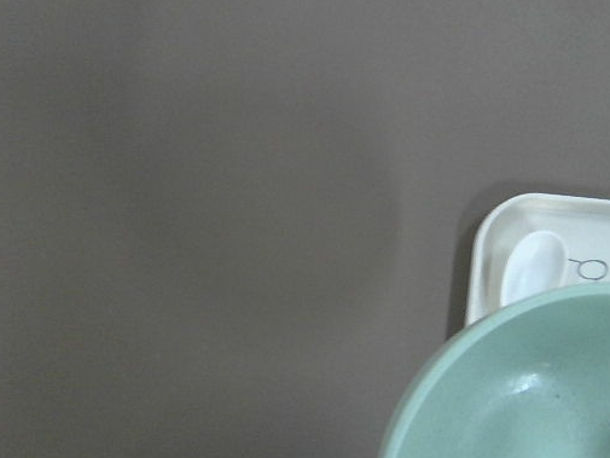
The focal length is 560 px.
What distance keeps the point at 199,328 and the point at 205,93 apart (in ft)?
0.422

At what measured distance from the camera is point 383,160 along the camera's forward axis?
0.320 m

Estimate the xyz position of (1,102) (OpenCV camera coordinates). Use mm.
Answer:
(-158, -66, 303)

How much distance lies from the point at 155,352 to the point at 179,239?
62mm

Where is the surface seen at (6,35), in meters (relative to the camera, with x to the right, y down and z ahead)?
(-0.156, -0.101, 0.303)

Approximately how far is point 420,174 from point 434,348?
102 mm

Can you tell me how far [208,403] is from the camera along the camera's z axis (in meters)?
0.313

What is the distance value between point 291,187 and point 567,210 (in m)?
0.164

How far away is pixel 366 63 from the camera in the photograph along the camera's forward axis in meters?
0.319

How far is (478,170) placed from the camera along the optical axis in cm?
32.5

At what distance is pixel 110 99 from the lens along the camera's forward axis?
1.009 feet

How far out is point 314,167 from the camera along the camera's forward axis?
317 millimetres

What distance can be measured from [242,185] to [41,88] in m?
0.116

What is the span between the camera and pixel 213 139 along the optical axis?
0.312 m

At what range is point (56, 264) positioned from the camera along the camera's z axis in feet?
1.004

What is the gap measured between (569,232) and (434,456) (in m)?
0.194

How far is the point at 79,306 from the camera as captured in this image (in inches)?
12.09

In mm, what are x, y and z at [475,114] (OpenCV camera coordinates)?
(100, -67, 324)
